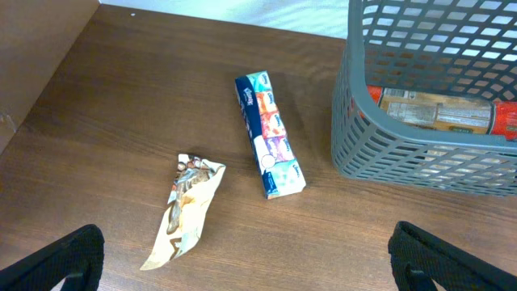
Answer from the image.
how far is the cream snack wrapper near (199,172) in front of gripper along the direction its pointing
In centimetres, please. Still 34 cm.
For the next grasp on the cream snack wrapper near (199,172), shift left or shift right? Should be left.
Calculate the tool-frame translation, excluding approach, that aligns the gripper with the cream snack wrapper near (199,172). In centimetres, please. Move 11 cm to the left and 18 cm down.
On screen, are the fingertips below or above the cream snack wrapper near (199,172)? The fingertips appear below the cream snack wrapper near (199,172) in the camera image.
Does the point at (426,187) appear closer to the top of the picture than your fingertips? Yes.
